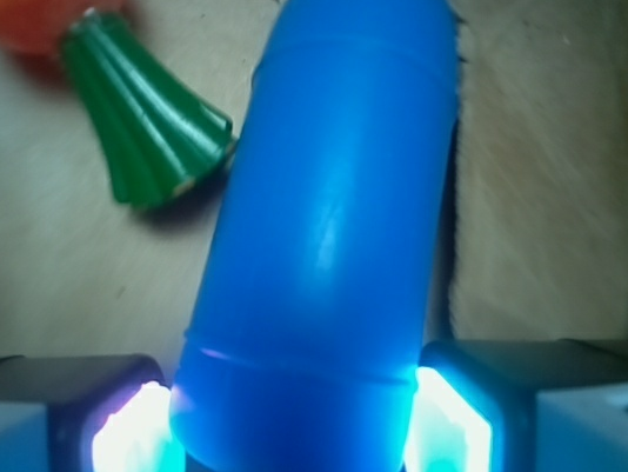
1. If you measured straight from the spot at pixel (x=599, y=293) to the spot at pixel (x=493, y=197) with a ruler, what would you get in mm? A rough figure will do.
35 mm
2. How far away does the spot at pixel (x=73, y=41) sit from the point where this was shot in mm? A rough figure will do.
57 mm
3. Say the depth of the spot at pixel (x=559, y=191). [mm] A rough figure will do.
89 mm
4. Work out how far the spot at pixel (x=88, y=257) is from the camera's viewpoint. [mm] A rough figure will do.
65 mm
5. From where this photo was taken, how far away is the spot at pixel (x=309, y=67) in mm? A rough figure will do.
58 mm
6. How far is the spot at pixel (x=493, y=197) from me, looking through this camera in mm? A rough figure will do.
83 mm
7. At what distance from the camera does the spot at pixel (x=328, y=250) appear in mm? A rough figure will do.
52 mm
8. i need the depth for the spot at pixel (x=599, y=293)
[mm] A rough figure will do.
89 mm
